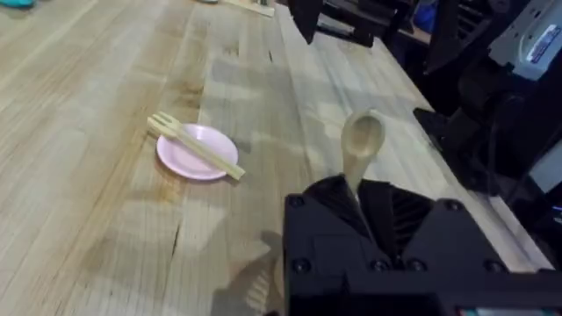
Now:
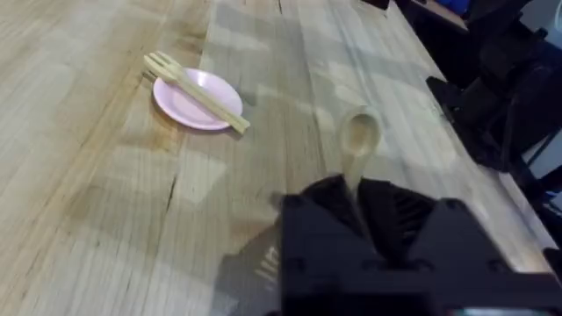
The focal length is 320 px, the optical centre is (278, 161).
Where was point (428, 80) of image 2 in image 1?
[414, 111]
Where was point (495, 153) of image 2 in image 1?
[484, 177]
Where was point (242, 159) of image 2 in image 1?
[239, 204]
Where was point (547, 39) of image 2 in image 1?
[515, 71]
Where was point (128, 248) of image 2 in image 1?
[138, 296]
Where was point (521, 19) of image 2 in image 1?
[490, 55]
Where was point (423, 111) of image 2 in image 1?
[411, 141]
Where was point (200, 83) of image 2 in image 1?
[199, 137]
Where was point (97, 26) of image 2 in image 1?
[105, 93]
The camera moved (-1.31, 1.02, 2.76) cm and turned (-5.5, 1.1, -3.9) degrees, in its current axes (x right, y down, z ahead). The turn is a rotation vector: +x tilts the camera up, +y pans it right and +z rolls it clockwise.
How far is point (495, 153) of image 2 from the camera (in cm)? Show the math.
Match in image 1: (484, 177)
Lens distortion: small
Corrected for the turn = (484, 177) rotated by (5.5, -1.1, 3.9) degrees = (474, 160)
Shift in x = 474 - 495 = -21 px
Pixels from centre = 474 - 278 = 196 px
Depth = (focal length × move right - pixels from centre × move ahead) / shift = (320 × (-1.31) - 196 × 2.76) / (-21) = (-419.2 - 540.96) / (-21) = -960.16 / (-21) = 45.7 cm
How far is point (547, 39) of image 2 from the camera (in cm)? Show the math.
Match in image 1: (515, 71)
Lens distortion: small
Corrected for the turn = (515, 71) rotated by (5.5, -1.1, 3.9) degrees = (519, 55)
Shift in x = 519 - 547 = -28 px
Pixels from centre = 519 - 278 = 241 px
Depth = (focal length × move right - pixels from centre × move ahead) / shift = (320 × (-1.31) - 241 × 2.76) / (-28) = (-419.2 - 665.16) / (-28) = -1084.36 / (-28) = 38.7 cm
